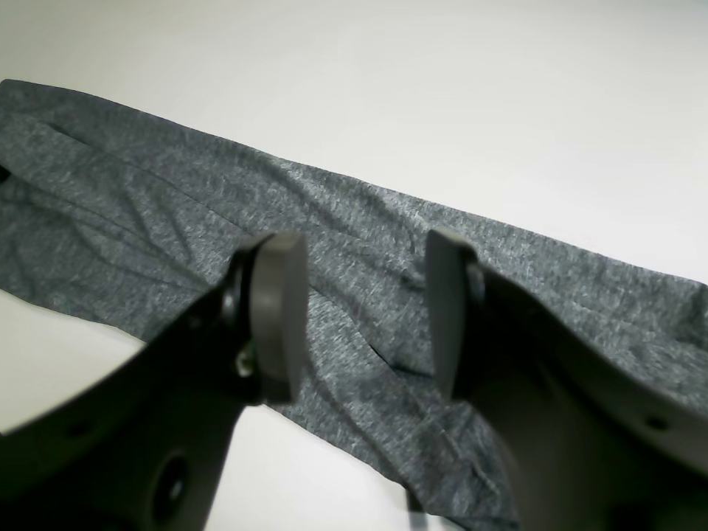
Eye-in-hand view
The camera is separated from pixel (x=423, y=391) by 24.5 cm.
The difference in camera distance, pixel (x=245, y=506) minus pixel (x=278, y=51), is -9.9 cm.
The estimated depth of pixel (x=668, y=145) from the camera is 27.2 cm.
